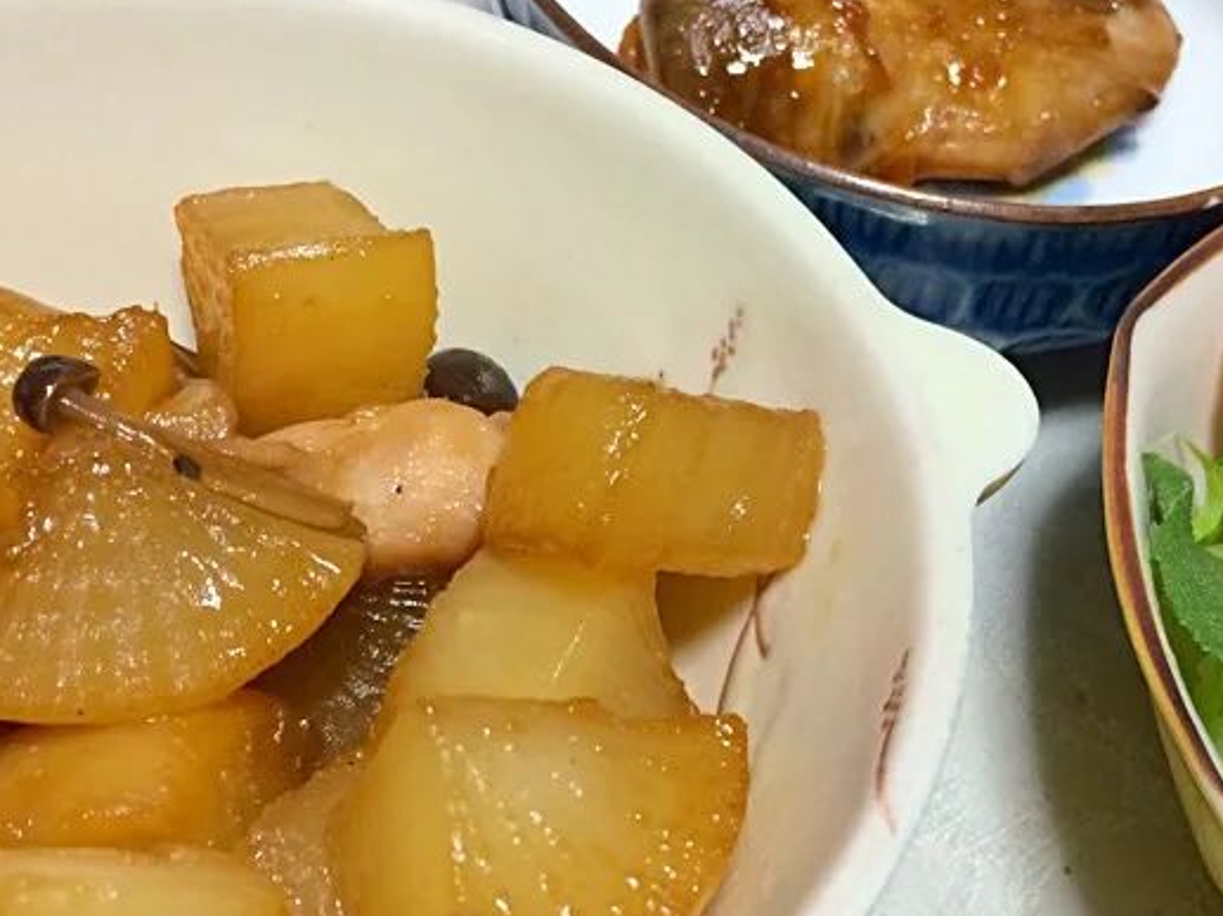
depth from camera for the grilled fish fillet seen at column 919, row 15 -> 0.315 meters.
